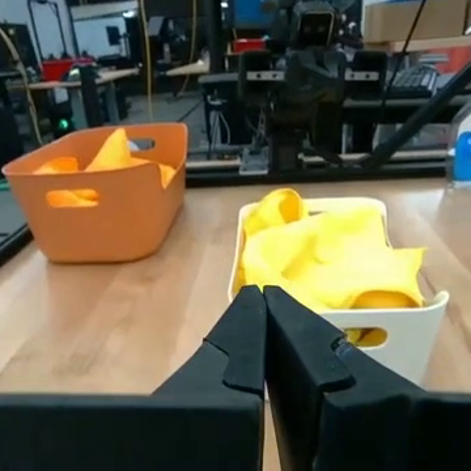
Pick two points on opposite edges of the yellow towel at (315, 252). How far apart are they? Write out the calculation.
Actual size ~ 12.6 cm
Edges: (245, 239), (416, 272)
Apparent size = sqrt((416 - 245)**2 + (272 - 239)**2) = 174 px
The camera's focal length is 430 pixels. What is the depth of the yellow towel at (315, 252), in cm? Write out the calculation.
Depth = focal length * actual size / apparent size = 430 * 12.6 / 174 = 31.1 cm
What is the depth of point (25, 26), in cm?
441.6
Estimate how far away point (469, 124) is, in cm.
59.9
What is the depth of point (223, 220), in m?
0.606
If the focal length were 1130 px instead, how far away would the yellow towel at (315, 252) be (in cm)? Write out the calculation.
Depth = focal length * actual size / apparent size = 1130 * 12.6 / 174 = 81.8 cm
